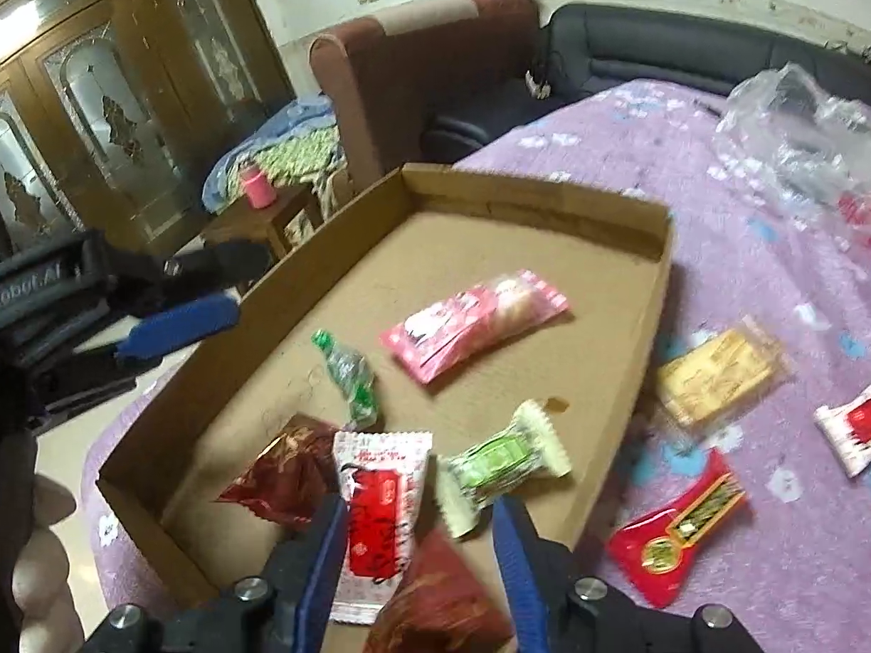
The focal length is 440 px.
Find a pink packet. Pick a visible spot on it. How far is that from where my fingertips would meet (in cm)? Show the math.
Where the fingertips would meet: pixel (421, 513), depth ≈ 12.9 cm
Pink packet: pixel (475, 323), depth ≈ 21.1 cm
Forward = object depth − fingertip depth = 21.1 − 12.9 = 8.2 cm
Right of the fingertips ≈ 2.7 cm
Down from the fingertips ≈ -7.0 cm
Distance = √(forward² + right² + down²) = √(8.2² + 2.7² + (-7.0)²) = 11.1 cm
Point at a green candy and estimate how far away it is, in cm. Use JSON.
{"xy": [351, 376], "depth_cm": 20.2}
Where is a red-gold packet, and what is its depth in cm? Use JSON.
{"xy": [682, 529], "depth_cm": 13.4}
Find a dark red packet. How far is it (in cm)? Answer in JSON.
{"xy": [433, 622], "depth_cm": 12.4}
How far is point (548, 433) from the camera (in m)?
0.168
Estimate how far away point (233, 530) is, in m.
0.188
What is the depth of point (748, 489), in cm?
14.6
